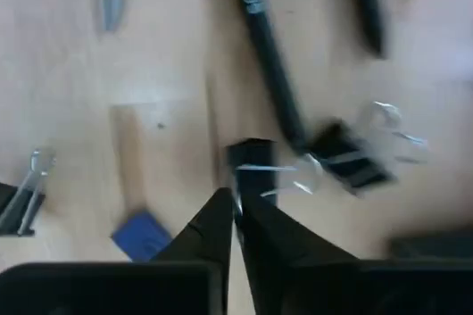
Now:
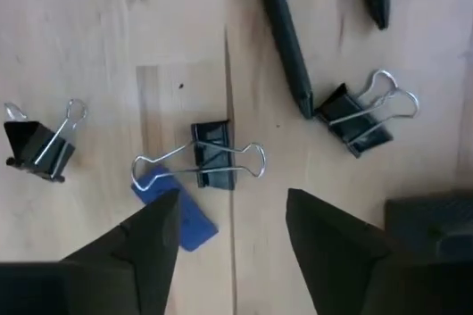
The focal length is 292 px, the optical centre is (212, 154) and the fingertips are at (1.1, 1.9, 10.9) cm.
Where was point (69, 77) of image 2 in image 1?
[34, 119]
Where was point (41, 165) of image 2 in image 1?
[6, 224]
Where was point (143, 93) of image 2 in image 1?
[119, 134]
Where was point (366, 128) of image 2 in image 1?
[364, 167]
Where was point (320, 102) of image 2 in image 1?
[313, 140]
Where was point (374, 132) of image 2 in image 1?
[372, 169]
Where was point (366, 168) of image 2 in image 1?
[367, 206]
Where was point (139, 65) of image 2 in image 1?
[114, 104]
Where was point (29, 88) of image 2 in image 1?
out of view
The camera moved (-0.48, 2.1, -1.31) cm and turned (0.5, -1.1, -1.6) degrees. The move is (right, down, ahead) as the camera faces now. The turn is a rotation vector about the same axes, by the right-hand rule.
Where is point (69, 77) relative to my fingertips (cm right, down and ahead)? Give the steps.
Same point in image 1: (34, 119)
Lens distortion: small
With the camera's turn undone = (34, 119) rotated by (-0.5, 1.1, 1.6) degrees = (43, 117)
Disparity in y = 117 - 77 = 40 px
Pixels from centre = 117 - 154 = -37 px
Depth = (focal length * move down - pixels from centre * move ahead) / disparity = (292 * 2.1 - (-37) * (-1.31)) / 40 = (613.2 - 48.47) / 40 = 564.73 / 40 = 14.1 cm
Right of the camera = (x - centre x) * depth / focal length = (69 - 212) * 14.1 / 292 = -6.9 cm
Down from the camera = (y - centre y) * depth / focal length = (77 - 154) * 14.1 / 292 = -3.7 cm
Offset = (right, down, depth) - fingertips = (-6.9, -3.7, 14.1) - (1.1, 1.9, 10.9) = (-8.0, -5.6, 3.2) cm
Between the fingers? no
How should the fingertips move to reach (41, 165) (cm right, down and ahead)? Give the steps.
Same point in image 1: (6, 224)
Lens distortion: small
With the camera's turn undone = (6, 224) rotated by (-0.5, 1.1, 1.6) degrees = (12, 220)
Disparity in y = 220 - 165 = 55 px
Pixels from centre = 220 - 154 = 66 px
Depth = (focal length * move down - pixels from centre * move ahead) / disparity = (292 * 2.1 - 66 * (-1.31)) / 55 = (613.2 - (-86.46)) / 55 = 699.66 / 55 = 12.7 cm
Right of the camera = (x - centre x) * depth / focal length = (41 - 212) * 12.7 / 292 = -7.4 cm
Down from the camera = (y - centre y) * depth / focal length = (165 - 154) * 12.7 / 292 = 0.5 cm
Offset = (right, down, depth) - fingertips = (-7.4, 0.5, 12.7) - (1.1, 1.9, 10.9) = (-8.5, -1.4, 1.8) cm
Between the fingers? no
